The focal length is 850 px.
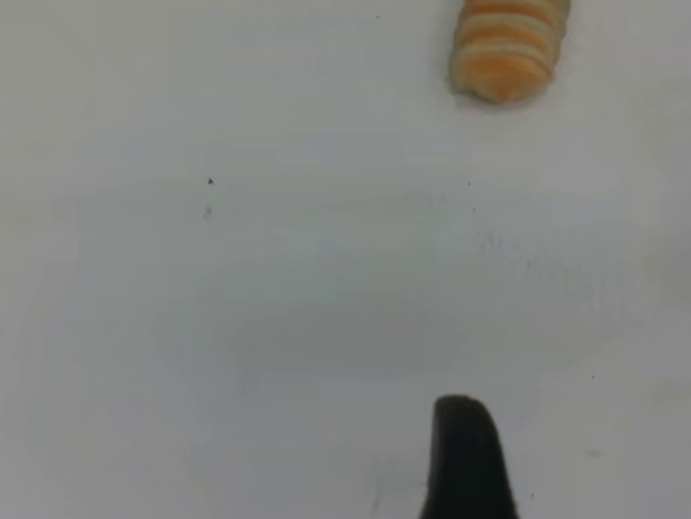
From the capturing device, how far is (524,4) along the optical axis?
20.48 inches

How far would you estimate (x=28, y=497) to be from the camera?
0.428 m

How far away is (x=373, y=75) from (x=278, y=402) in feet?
0.736

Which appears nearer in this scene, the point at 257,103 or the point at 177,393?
the point at 177,393

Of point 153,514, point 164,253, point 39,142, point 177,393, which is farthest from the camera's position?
point 39,142

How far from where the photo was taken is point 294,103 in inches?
21.21

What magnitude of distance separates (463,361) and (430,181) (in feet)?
0.377

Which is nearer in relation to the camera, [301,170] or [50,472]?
[50,472]

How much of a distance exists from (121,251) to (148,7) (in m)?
0.186

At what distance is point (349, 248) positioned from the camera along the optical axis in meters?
0.491

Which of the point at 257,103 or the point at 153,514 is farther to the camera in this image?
the point at 257,103

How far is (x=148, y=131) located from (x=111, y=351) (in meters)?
0.147

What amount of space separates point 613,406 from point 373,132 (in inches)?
8.39

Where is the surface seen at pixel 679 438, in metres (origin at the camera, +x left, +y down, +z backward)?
(-0.168, 0.091, -0.438)

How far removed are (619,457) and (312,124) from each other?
0.857 ft

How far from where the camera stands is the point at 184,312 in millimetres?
473

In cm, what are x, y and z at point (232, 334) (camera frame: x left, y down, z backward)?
(6.2, 4.1, -46.7)

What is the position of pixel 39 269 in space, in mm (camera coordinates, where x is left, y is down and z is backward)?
(175, 6, -487)

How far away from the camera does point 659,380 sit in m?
0.452

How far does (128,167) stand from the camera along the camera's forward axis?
518 millimetres

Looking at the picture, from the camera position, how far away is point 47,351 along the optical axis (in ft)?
1.522

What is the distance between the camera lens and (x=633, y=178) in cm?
50.9

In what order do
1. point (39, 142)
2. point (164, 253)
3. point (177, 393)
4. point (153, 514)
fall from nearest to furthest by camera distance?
point (153, 514)
point (177, 393)
point (164, 253)
point (39, 142)
